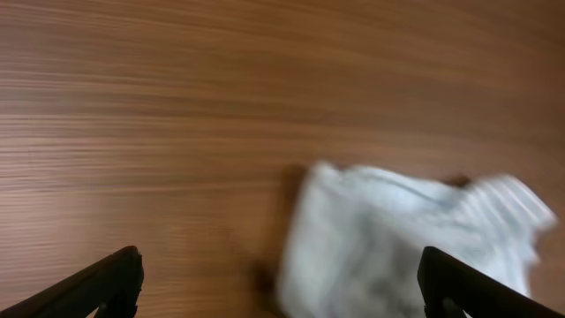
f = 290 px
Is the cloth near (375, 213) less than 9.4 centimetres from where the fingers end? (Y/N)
N
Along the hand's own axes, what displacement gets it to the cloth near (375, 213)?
right 6.8 centimetres / down 5.4 centimetres / forward 9.9 centimetres
